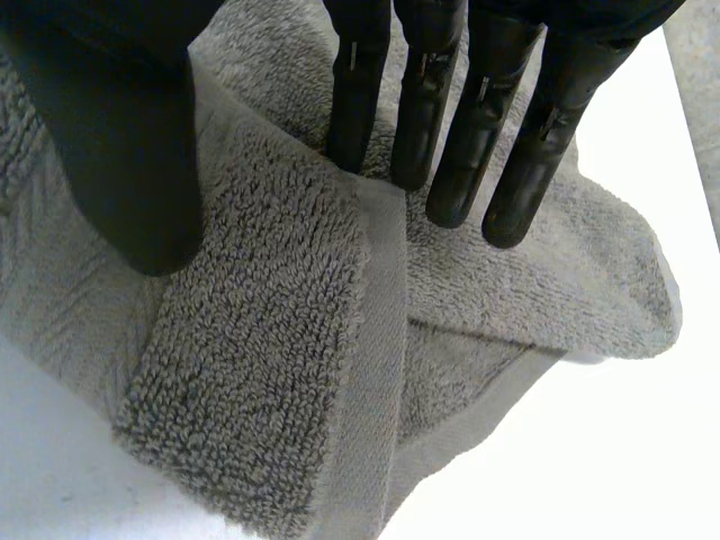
Given pixel (x=583, y=439) and pixel (x=101, y=493), the farther one from the lens is pixel (x=583, y=439).
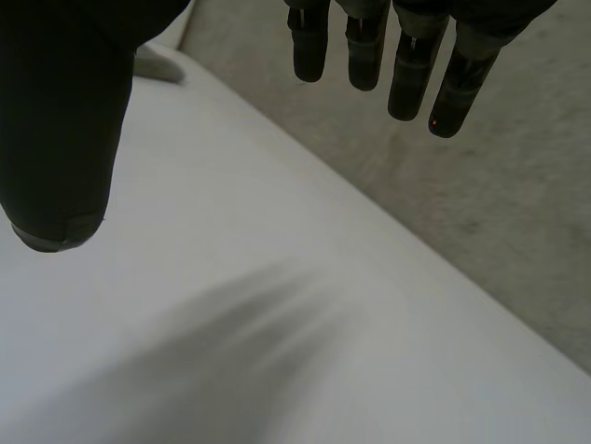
Given pixel (x=579, y=128) and pixel (x=388, y=200), the farther one from the lens is pixel (x=388, y=200).
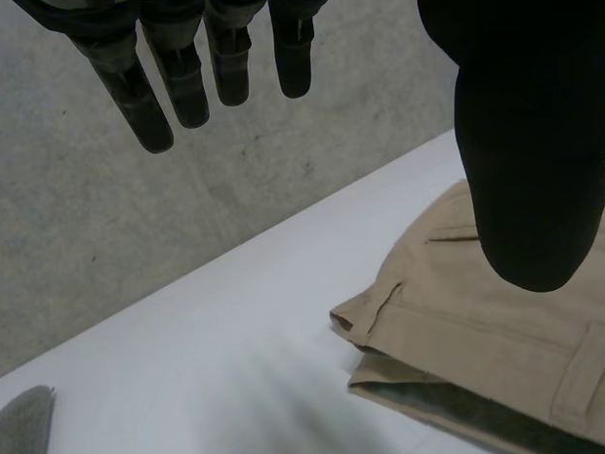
Given pixel (x=224, y=157) and pixel (x=434, y=433), the farther one from the lens is pixel (x=224, y=157).
